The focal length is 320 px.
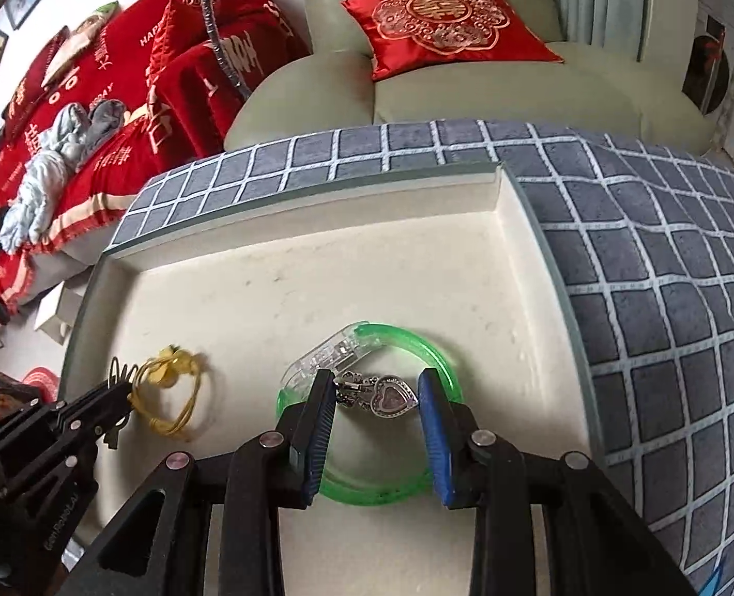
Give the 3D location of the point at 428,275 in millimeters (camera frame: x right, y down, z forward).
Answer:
(30, -11, 154)

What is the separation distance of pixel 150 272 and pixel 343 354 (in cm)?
17.7

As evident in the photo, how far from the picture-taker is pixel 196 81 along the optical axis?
0.485 meters

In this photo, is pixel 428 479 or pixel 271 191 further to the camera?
pixel 271 191

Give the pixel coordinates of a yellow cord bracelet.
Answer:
[169,392]

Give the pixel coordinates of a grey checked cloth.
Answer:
[668,309]

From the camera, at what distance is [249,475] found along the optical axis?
0.061 meters

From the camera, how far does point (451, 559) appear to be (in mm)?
90

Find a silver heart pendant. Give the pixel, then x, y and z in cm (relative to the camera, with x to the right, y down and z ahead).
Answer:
(392,395), at (1.0, 3.9, 12.4)

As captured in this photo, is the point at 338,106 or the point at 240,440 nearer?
the point at 240,440

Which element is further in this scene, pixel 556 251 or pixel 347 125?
pixel 347 125

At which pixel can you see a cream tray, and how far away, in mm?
(291, 257), 177 mm

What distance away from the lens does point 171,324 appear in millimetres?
173

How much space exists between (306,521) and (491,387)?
0.097 metres

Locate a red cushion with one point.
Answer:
(446, 15)

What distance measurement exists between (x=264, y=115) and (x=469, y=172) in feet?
1.407

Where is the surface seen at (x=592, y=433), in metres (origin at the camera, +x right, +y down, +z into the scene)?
(0.075, 0.045, 0.079)

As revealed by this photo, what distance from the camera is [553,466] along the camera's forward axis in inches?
2.48

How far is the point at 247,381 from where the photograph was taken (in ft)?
0.472

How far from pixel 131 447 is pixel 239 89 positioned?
68.8 centimetres

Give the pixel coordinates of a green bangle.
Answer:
[410,485]

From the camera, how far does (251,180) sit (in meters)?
0.236

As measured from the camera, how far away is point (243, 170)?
0.245 metres
